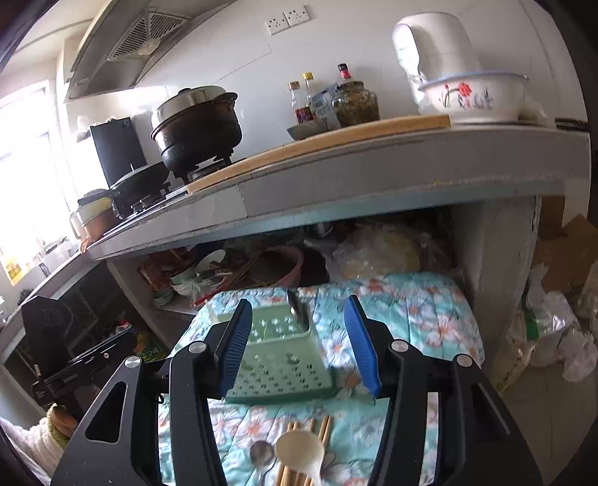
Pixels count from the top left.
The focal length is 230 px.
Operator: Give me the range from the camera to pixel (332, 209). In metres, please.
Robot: 0.36 m.
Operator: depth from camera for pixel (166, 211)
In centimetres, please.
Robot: 44 cm.
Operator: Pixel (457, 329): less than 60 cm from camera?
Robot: Yes.
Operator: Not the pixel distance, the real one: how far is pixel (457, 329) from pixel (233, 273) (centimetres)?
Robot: 67 cm.
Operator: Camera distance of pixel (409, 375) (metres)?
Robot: 0.06 m.
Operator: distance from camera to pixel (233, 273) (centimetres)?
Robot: 76 cm.
